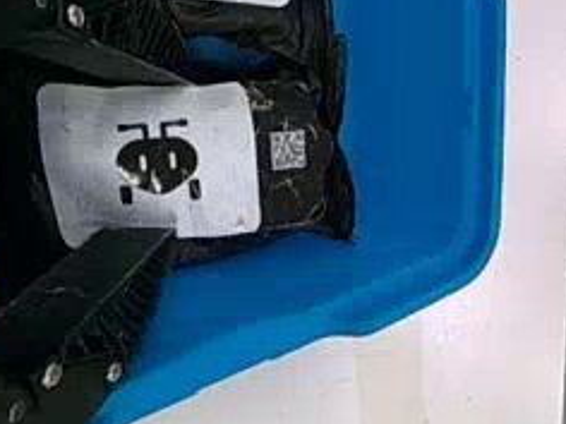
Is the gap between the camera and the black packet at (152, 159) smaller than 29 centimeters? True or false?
True.
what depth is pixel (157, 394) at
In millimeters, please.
158
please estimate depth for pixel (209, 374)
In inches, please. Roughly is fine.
6
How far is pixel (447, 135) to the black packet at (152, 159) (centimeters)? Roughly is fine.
11
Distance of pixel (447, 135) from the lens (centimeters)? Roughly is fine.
20
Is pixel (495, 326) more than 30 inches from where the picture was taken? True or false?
False.
